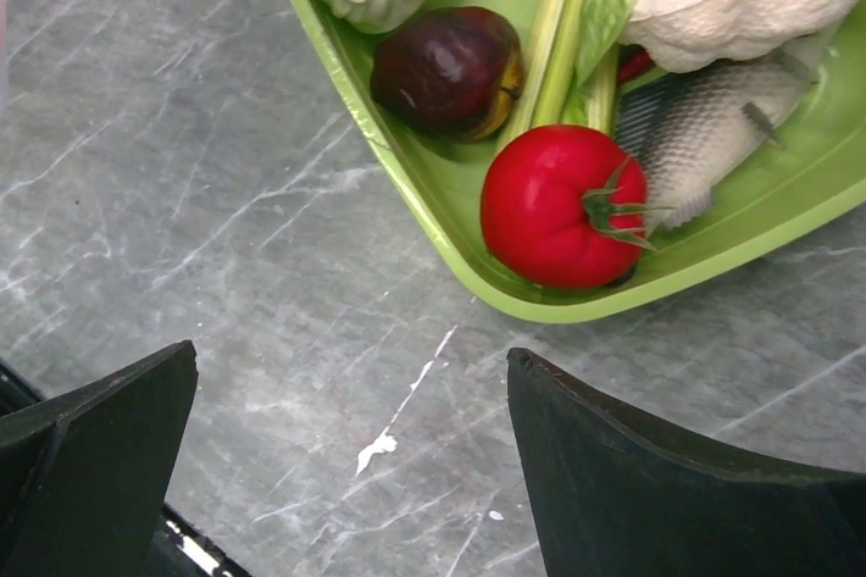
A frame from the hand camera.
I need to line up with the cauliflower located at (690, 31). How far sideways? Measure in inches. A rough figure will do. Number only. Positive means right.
6
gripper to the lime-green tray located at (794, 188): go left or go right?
right
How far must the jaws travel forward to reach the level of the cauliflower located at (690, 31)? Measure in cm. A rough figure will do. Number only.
15
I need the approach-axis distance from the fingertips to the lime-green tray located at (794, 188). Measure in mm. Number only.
138
